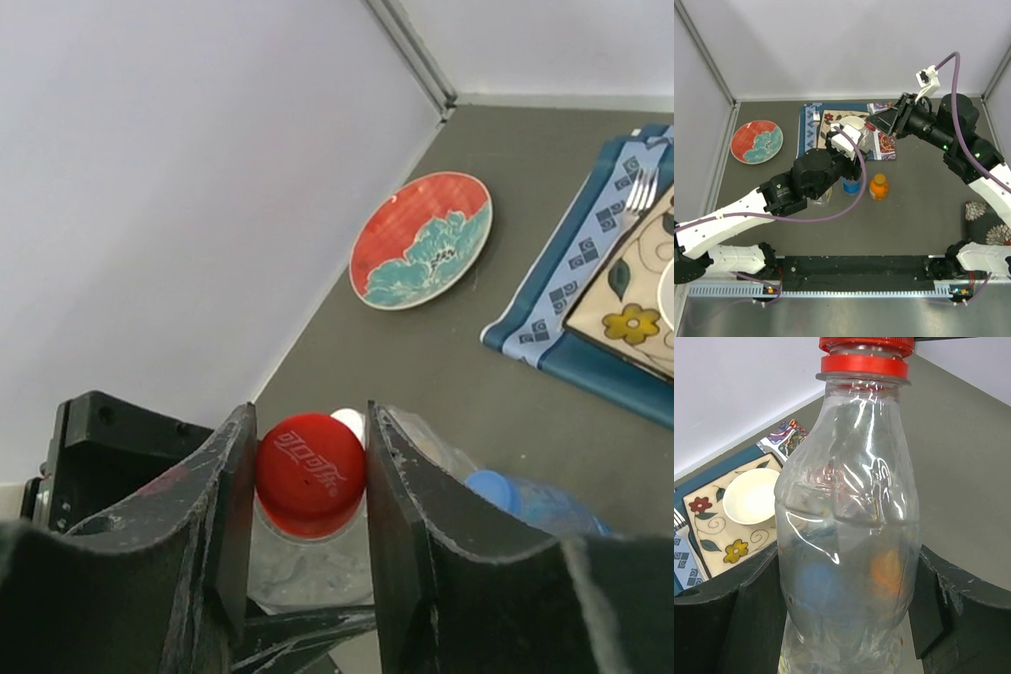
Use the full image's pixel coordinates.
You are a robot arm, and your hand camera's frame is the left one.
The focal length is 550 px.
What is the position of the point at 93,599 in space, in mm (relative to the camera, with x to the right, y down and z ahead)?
(-14, 15, 31)

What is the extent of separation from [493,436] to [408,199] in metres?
0.38

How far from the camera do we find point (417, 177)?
0.85 metres

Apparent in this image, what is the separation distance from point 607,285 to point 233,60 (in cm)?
53.7

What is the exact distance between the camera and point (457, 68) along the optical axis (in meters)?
0.85

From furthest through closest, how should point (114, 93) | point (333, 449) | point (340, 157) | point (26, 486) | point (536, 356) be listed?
point (340, 157)
point (114, 93)
point (536, 356)
point (26, 486)
point (333, 449)

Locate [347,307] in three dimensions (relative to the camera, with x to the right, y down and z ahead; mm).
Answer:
(15, -42, 804)

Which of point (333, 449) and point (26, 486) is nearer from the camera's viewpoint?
point (333, 449)

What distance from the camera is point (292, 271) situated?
0.88 m

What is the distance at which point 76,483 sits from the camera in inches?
7.59

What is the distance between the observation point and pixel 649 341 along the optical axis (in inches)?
19.79

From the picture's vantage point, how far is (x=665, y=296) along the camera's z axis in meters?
0.45

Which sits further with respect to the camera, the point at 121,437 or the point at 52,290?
the point at 52,290

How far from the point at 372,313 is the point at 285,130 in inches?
11.59

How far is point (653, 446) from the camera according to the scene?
1.560 ft

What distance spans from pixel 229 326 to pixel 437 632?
0.84m

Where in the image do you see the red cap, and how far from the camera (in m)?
(311, 474), 0.096 m

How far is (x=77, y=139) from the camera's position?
0.65 metres
